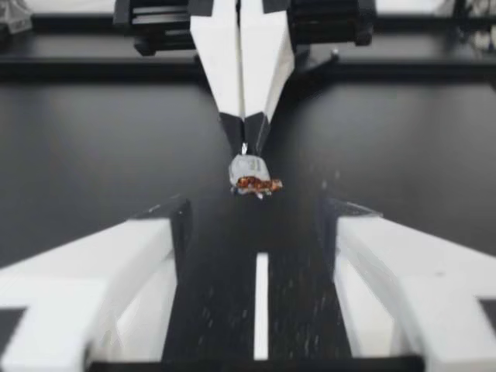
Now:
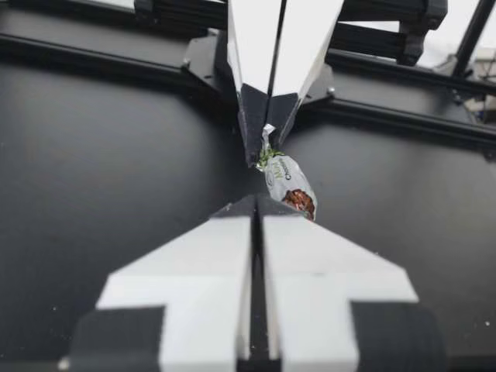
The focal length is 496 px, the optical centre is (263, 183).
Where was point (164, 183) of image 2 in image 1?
[198, 161]
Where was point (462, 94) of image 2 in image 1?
[466, 31]
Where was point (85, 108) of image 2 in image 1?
[119, 110]
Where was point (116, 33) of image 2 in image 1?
[133, 39]
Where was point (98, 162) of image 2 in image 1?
[138, 154]
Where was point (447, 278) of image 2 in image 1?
[464, 200]
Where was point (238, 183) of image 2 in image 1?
[263, 150]
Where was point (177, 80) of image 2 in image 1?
[194, 70]
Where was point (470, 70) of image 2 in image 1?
[470, 6]
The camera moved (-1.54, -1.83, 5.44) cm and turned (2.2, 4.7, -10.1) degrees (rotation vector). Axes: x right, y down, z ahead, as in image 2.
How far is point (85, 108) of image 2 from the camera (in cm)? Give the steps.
Match in image 1: (119, 110)
Lens distortion: small
Without the rotation = (119, 110) rotated by (-2.2, -4.7, 10.1) degrees = (89, 99)
Shift in y = 99 − 108 = -9 px, too small to triangulate
Depth by eye ≈ 54.6 cm
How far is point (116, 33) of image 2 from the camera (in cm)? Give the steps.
Match in image 1: (133, 39)
Lens distortion: small
Without the rotation = (133, 39) rotated by (-2.2, -4.7, 10.1) degrees = (117, 32)
Shift in x = 117 − 116 = 1 px, too small to triangulate
Depth by eye ≈ 71.0 cm
